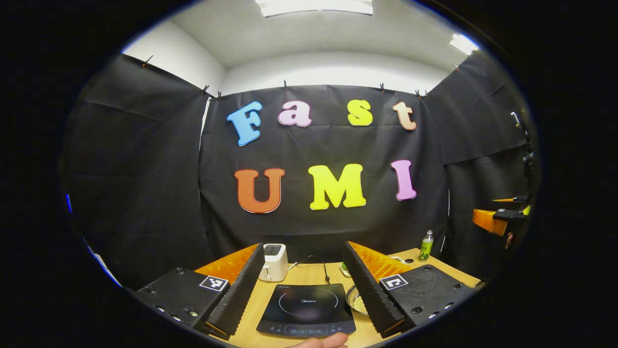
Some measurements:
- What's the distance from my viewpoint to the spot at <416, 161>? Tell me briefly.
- Somewhere near 95.1 cm.
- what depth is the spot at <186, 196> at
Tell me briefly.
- The camera is 73.4 cm from the spot at <186, 196>.
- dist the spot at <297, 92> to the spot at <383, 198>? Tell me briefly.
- Looks like 107.5 cm.
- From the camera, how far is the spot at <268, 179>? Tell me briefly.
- It's about 94.1 cm away.
